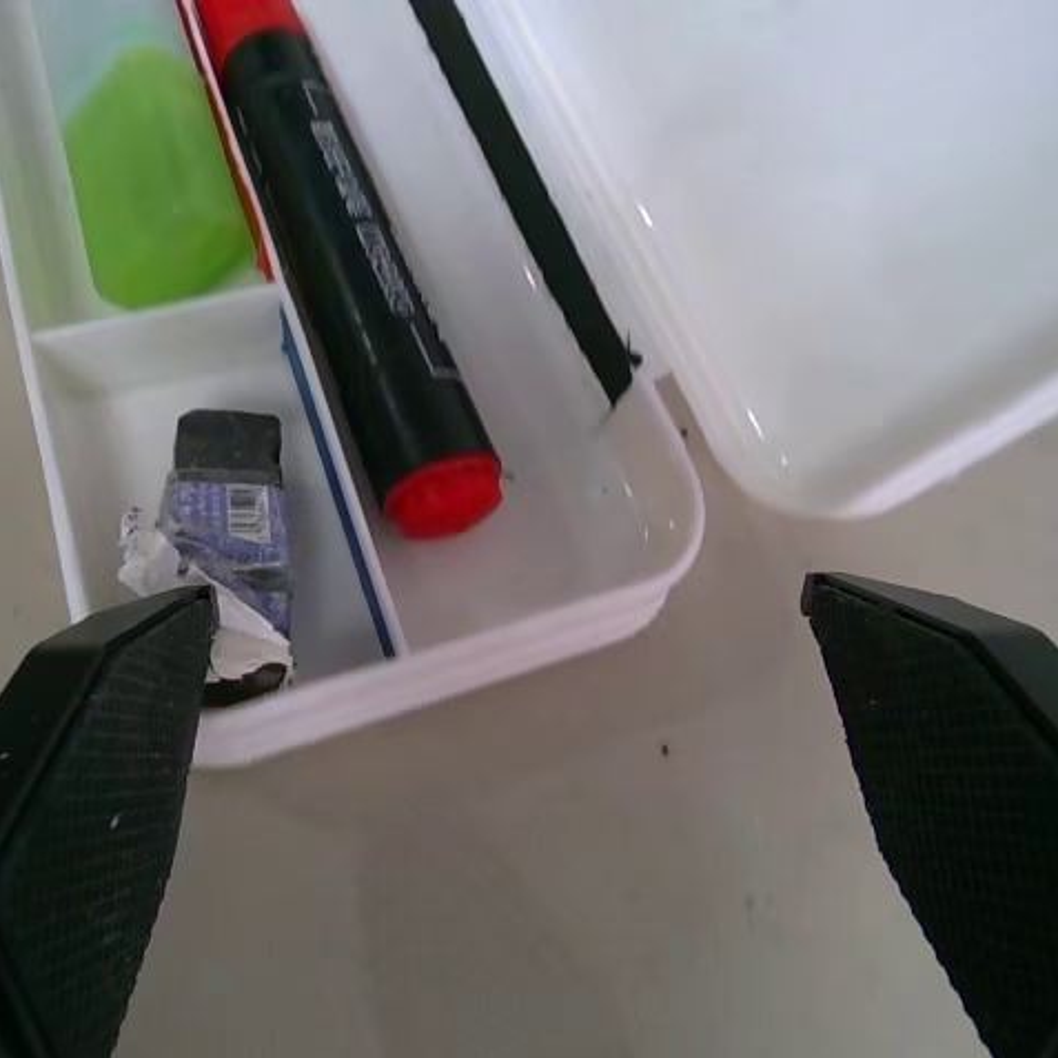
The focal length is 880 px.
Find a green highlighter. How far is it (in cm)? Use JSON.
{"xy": [154, 187], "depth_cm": 13.2}
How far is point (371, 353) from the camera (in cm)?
12.6
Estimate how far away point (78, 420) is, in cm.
13.3
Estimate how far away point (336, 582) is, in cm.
13.0
